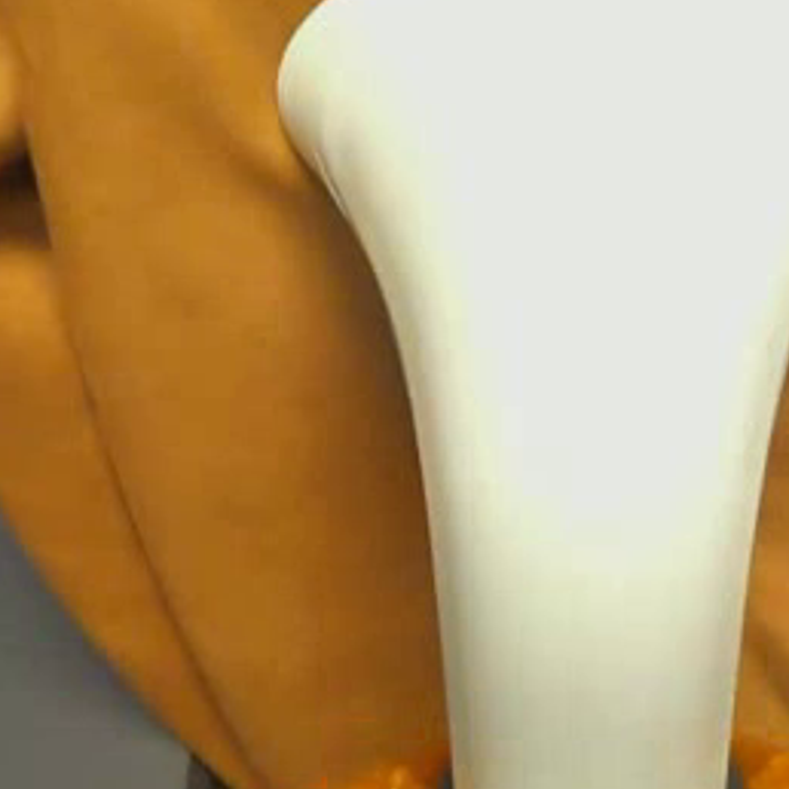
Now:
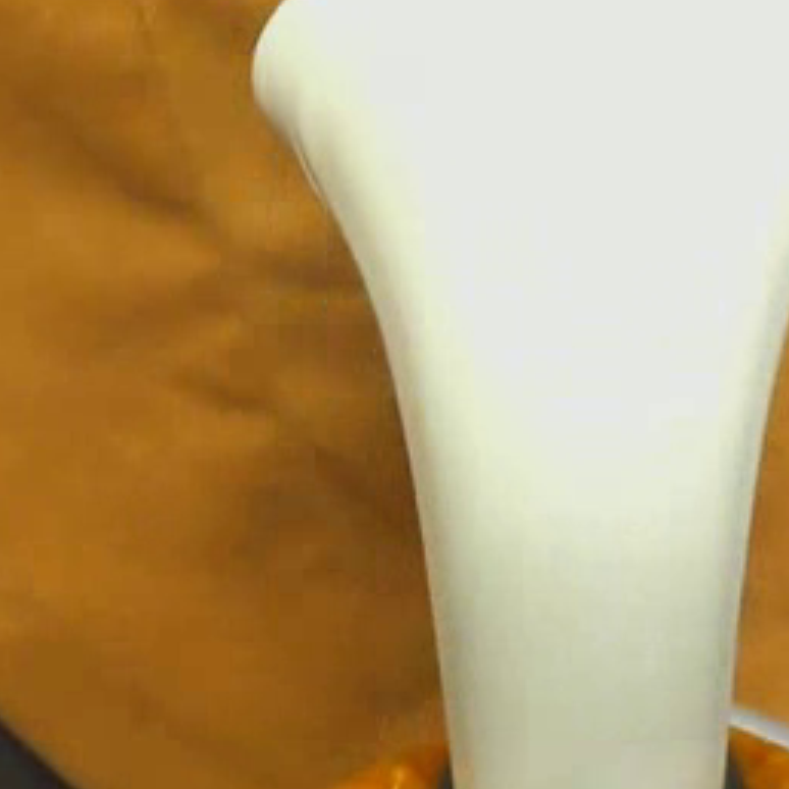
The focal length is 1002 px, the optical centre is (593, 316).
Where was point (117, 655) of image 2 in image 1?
out of view
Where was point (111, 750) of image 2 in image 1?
out of view
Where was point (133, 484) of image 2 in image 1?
hidden
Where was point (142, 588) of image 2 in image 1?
hidden
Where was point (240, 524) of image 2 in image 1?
hidden
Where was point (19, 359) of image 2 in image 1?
hidden
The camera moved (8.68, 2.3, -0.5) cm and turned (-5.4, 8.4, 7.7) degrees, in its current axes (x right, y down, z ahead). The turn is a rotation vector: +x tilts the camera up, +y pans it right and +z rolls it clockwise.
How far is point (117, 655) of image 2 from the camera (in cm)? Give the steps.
Match in image 1: out of view, so can't triangulate
Depth by eye: about 24.7 cm
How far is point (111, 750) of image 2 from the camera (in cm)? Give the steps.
Match in image 1: out of view, so can't triangulate
Depth by eye: about 25.5 cm
